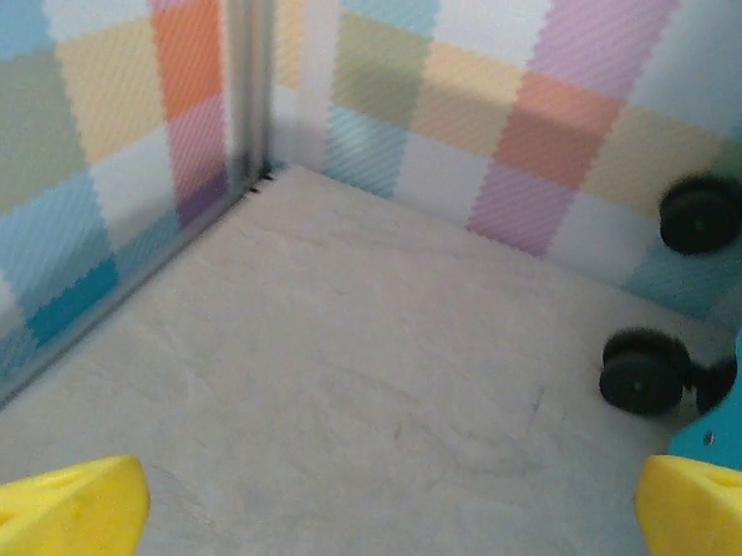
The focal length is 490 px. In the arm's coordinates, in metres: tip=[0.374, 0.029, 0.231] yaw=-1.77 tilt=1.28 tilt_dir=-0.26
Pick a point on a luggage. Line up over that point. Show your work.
Luggage: pixel (732, 427)
Going straight down, the gripper lands: below the image
Offset right in the image ≈ 0.228 m
Offset up in the image ≈ 0.111 m
Image right, in the arm's axes = (cos(yaw), sin(yaw)) = (cos(-1.77), sin(-1.77)) = (-0.198, -0.980)
Image up, in the arm's axes = (-sin(yaw), cos(yaw)) = (0.980, -0.198)
Move = offset right · image right + offset up · image up = 0.228 · (-0.198, -0.980) + 0.111 · (0.980, -0.198) = (0.064, -0.245) m
New position = tip + move = (0.374, 0.029) + (0.064, -0.245) = (0.438, -0.216) m
Distance to move = √(0.064² + (-0.245)²) = 0.253 m
Already lined up (within 0.02 m)? 0.253 ≥ 0.02, so no
